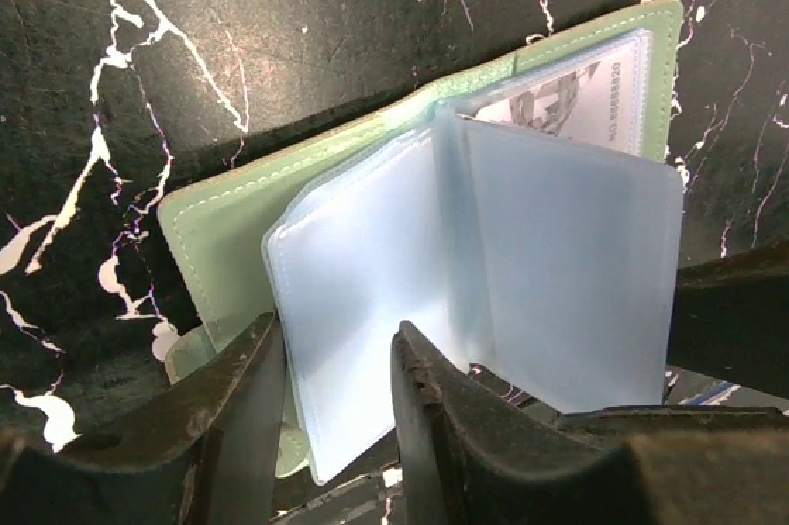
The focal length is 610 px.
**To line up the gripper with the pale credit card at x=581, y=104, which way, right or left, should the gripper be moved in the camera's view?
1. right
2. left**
1

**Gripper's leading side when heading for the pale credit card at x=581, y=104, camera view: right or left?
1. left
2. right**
2

